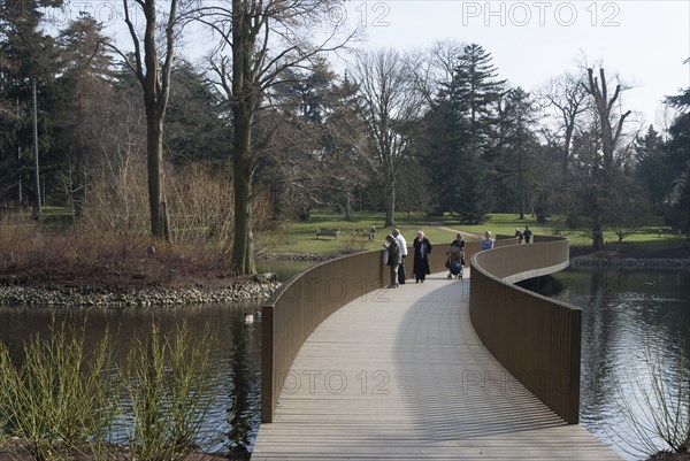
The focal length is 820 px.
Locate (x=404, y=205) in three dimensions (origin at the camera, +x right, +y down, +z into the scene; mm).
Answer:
(5053, -2158, 70250)

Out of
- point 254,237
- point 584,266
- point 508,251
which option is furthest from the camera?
point 584,266

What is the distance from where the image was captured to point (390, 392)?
10.9m

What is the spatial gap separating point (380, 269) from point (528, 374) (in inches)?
571

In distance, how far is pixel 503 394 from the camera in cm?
1077

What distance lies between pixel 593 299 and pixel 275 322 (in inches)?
964

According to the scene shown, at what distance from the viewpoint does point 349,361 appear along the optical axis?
13.2 metres

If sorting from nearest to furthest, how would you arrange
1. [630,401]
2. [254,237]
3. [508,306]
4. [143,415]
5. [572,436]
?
[143,415]
[572,436]
[508,306]
[630,401]
[254,237]

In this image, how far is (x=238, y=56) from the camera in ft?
96.2

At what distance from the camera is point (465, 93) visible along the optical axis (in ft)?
258

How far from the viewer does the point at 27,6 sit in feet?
114

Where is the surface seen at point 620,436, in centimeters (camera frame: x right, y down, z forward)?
(415, 310, 1240)

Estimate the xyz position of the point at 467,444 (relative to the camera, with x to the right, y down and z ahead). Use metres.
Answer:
(1.26, 2.19, 8.45)

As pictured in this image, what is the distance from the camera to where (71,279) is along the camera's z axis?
27359mm

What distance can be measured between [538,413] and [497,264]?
55.5 feet

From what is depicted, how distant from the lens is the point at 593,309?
28.5m

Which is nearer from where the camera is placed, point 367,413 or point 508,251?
point 367,413

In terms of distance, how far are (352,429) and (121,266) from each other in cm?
2051

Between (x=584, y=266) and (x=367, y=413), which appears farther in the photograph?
(x=584, y=266)

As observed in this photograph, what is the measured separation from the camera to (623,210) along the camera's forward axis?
188 feet

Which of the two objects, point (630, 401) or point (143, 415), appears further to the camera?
point (630, 401)

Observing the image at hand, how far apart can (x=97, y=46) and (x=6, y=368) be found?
2472 centimetres

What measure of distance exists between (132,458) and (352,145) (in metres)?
22.5
